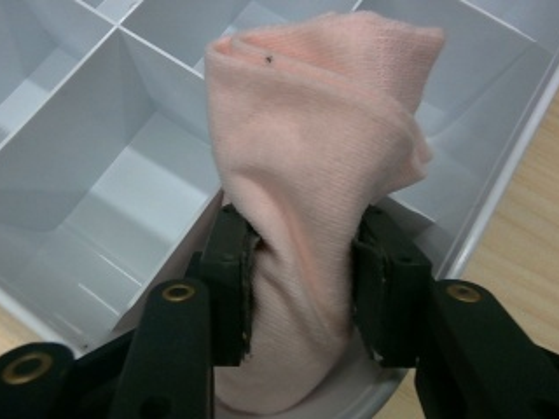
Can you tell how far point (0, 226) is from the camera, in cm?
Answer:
13.0 centimeters
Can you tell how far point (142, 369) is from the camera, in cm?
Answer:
4.9 centimeters
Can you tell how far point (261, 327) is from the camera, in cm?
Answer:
8.4 centimeters
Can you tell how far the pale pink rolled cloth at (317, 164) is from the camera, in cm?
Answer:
8.1 centimeters
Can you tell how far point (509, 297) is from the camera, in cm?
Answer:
16.8 centimeters
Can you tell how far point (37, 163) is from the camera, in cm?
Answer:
12.8 centimeters
